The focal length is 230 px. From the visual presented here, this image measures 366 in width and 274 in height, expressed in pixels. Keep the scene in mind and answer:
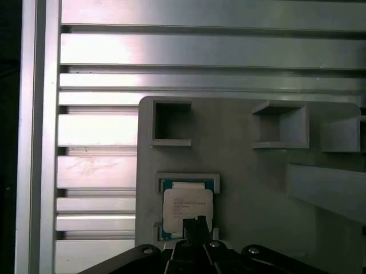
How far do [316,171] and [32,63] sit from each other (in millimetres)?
271

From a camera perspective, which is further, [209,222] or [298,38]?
[298,38]

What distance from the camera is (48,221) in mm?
213

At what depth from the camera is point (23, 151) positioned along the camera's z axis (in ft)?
0.702

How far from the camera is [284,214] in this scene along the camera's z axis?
0.705ft

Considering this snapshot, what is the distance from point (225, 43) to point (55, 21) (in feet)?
0.557

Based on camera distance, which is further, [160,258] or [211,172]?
[211,172]

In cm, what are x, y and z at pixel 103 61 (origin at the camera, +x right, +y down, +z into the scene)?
(-7.6, -7.7, 22.1)

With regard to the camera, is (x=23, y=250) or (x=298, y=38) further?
(x=298, y=38)

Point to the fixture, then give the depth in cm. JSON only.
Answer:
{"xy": [245, 171], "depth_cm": 21.5}

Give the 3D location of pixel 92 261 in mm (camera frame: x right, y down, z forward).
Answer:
(-85, 116, 213)

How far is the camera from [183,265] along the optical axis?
92 millimetres

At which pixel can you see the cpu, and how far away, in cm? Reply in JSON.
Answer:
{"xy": [186, 203], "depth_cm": 19.7}

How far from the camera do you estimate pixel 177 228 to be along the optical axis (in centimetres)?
19.5

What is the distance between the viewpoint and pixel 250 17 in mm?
228

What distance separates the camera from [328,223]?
0.711ft

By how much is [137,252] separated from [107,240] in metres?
0.133

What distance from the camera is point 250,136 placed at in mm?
216

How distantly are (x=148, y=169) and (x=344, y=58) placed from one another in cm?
22.8
